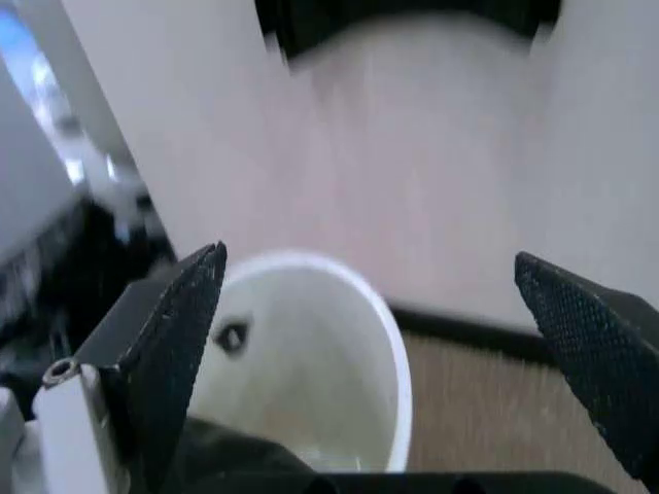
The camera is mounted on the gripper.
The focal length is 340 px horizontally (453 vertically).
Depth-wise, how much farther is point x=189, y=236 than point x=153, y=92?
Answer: 0.165 m
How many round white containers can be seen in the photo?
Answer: There is one round white container.
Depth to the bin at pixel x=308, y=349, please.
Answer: 0.404 m
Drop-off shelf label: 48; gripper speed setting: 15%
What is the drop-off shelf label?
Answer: Shelf label 48
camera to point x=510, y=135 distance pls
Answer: 0.388 m
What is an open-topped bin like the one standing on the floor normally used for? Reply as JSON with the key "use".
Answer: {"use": "holding rubbish"}
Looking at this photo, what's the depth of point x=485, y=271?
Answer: 0.490 m
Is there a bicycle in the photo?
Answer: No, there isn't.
